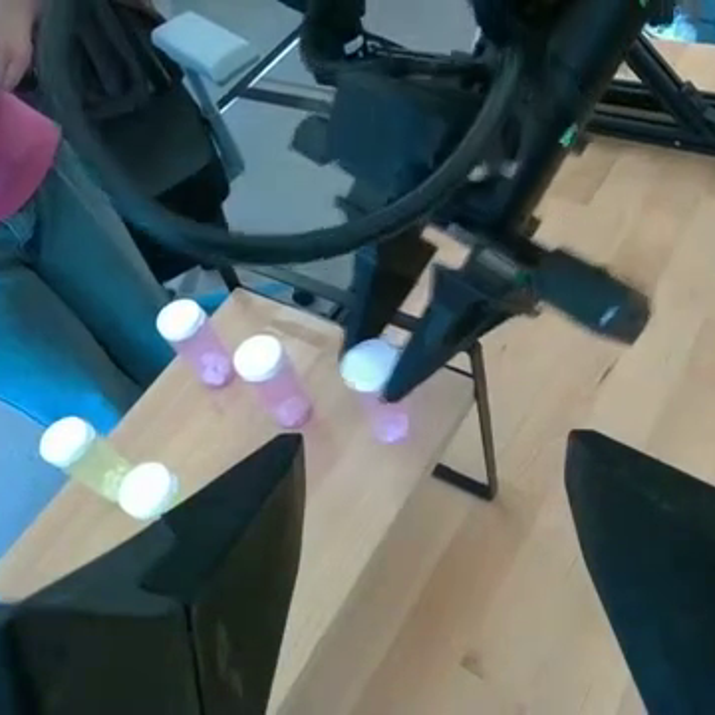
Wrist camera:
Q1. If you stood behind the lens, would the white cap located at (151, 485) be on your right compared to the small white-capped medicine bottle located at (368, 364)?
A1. No.

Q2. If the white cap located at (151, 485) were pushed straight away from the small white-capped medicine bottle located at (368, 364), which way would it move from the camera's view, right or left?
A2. Left.

